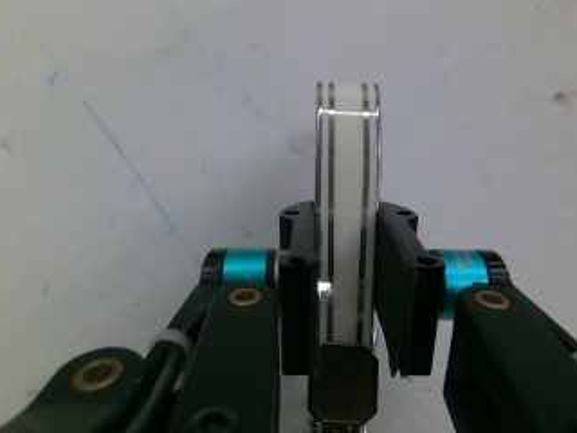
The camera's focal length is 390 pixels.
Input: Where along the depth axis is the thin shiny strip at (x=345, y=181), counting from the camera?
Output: about 9.3 cm
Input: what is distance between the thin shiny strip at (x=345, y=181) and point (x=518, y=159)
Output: about 10.5 cm
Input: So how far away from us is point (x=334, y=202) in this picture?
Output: about 9.4 cm
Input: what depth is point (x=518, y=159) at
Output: about 15.8 cm
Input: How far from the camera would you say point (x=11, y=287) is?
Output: about 13.3 cm
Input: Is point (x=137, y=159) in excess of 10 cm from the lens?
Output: yes
